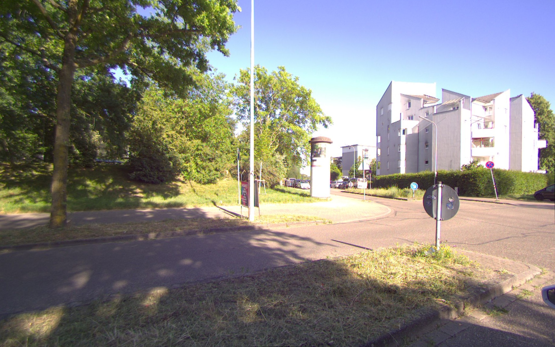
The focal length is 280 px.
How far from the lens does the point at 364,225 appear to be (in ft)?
31.9

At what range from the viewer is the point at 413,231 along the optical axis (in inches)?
327

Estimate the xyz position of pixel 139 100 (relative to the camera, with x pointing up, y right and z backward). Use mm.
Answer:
(3986, -7788, -15814)

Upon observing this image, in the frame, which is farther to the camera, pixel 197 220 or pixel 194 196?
pixel 194 196

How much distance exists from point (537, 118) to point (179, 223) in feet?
267

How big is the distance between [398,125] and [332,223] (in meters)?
46.8

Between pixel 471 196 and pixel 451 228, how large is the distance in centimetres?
2025

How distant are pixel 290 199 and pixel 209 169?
7416 millimetres

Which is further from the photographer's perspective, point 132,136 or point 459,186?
point 459,186

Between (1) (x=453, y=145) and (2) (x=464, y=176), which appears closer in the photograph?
(2) (x=464, y=176)

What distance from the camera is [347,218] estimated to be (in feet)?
38.1

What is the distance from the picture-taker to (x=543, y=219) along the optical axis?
1121 cm

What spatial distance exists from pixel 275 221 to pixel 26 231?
658 centimetres

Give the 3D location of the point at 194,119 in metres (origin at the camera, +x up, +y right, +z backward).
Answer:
(3.91, -6.21, -20.70)

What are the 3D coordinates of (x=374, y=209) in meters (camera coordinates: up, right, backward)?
(-1.69, 4.94, -14.83)

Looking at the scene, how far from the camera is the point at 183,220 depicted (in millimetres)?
9237

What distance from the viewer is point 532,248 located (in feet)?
20.4

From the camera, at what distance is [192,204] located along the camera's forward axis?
45.6ft

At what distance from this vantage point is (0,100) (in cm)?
1142

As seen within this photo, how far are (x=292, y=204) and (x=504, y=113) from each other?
167ft

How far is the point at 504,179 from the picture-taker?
2974 centimetres

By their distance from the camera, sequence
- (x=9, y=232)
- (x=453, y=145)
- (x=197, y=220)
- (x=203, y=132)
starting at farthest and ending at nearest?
(x=453, y=145) > (x=203, y=132) > (x=197, y=220) > (x=9, y=232)

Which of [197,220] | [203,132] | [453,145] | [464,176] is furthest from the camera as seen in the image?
[453,145]
